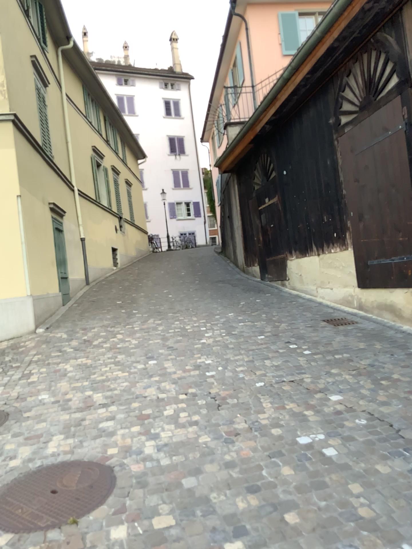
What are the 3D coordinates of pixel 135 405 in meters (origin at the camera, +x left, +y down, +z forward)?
(0.63, 1.17, 4.03)

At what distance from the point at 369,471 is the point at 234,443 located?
2.95ft

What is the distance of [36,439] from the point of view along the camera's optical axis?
350 cm

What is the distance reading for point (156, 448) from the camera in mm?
3184

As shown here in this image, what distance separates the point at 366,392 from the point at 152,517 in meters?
2.18

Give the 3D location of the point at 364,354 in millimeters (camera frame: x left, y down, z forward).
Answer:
(-1705, 874, 4918)

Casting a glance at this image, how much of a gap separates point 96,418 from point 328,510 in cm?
213

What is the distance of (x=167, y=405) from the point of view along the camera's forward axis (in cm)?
396

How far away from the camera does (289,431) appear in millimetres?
3266

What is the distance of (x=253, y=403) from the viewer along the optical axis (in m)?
3.84

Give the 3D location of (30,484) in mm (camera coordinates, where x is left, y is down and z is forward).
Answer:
(1102, 1321, 2842)

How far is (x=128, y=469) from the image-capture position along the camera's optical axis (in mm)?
2928

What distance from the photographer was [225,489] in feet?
8.60

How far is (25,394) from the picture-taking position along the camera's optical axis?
4.62 metres

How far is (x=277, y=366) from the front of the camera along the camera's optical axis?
15.7ft
